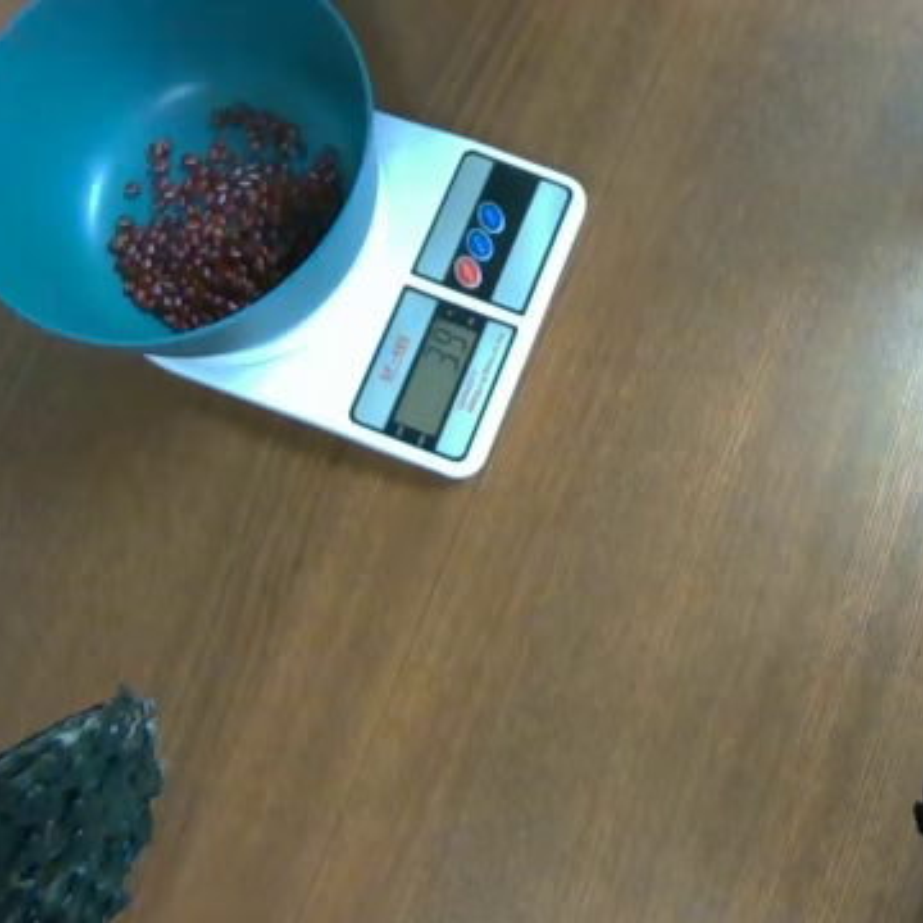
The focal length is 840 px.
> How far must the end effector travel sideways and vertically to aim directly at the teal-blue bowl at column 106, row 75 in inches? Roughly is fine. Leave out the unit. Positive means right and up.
(-8, +3)
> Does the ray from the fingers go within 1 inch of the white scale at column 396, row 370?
No.
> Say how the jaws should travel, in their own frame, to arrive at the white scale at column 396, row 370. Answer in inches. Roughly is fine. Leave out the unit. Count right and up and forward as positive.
(-3, -2, +11)
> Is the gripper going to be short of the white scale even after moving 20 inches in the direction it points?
No.
